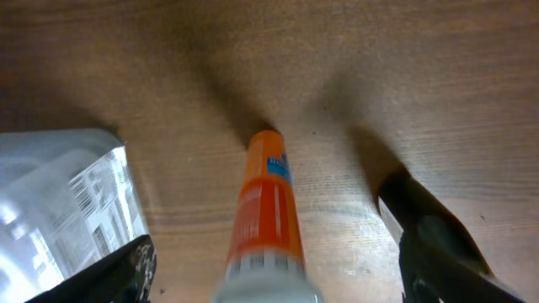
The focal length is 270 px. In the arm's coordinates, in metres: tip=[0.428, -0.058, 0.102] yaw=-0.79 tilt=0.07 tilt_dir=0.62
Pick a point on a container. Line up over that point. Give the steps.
Container: pixel (266, 279)
Where the gripper would land: (266, 144)
Gap right in the image ≈ 0.000 m
Gap up in the image ≈ 0.008 m, after correcting for the viewing angle (in raw pixels, the point is below the landing spot)
Image right, in the arm's axes = (cos(yaw), sin(yaw)) = (cos(-0.79), sin(-0.79)) = (0.704, -0.710)
Image up, in the arm's axes = (-sin(yaw), cos(yaw)) = (0.710, 0.704)
Move = gap right × image right + gap up × image up = 0.000 × (0.704, -0.710) + 0.008 × (0.710, 0.704) = (0.006, 0.006) m
Goal = tip + move = (0.428, -0.058) + (0.006, 0.006) = (0.434, -0.052) m
Length of the move = √(0.006² + 0.006²) = 0.008 m
Lined up to begin with (within 0.02 m)? 0.008 < 0.02, so yes
